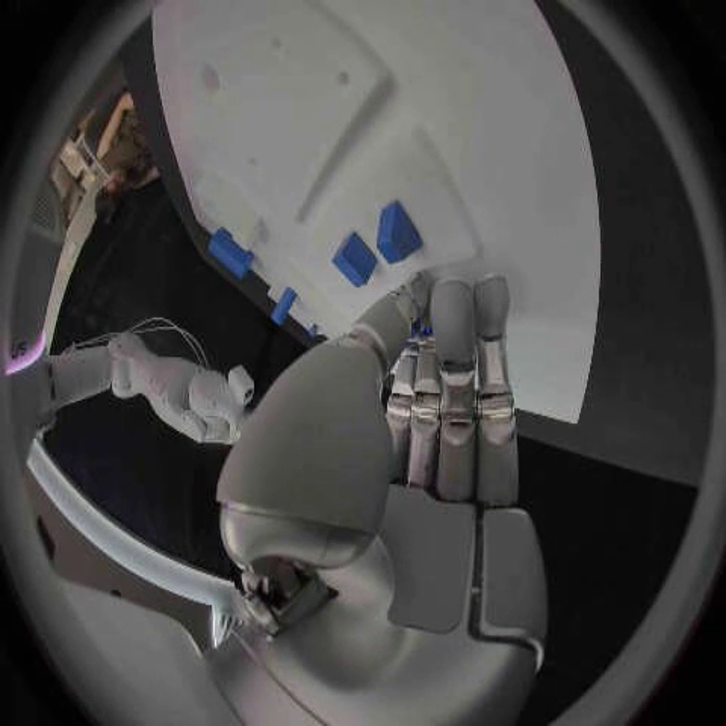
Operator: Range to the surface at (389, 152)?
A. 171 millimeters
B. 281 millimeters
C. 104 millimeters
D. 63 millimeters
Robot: D
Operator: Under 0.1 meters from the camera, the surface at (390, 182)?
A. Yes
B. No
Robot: A
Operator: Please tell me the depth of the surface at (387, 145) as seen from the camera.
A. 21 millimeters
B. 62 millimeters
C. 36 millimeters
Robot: B
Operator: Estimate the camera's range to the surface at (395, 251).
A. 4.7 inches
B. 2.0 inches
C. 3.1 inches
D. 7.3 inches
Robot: C
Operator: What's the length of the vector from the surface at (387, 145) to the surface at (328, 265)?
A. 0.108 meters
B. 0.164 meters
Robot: A
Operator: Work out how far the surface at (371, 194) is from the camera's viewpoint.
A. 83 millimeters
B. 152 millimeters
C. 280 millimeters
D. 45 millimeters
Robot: A
